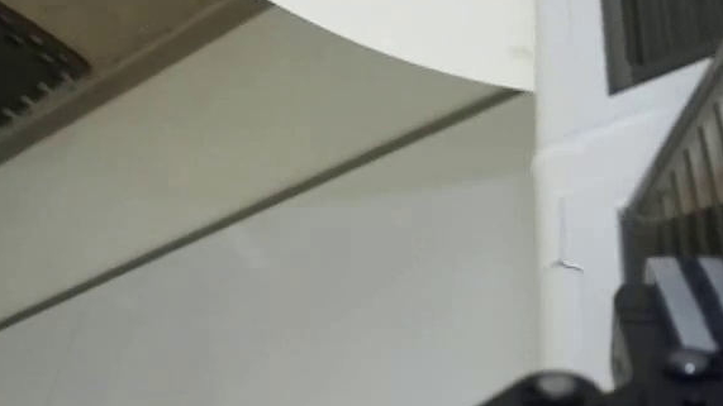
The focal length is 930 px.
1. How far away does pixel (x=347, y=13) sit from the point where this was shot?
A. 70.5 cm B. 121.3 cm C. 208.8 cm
A. 70.5 cm
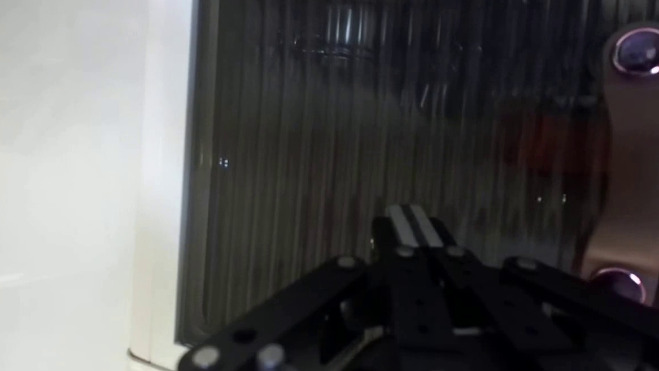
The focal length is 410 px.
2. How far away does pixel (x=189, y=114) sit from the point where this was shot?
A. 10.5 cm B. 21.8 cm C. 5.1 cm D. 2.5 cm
B. 21.8 cm
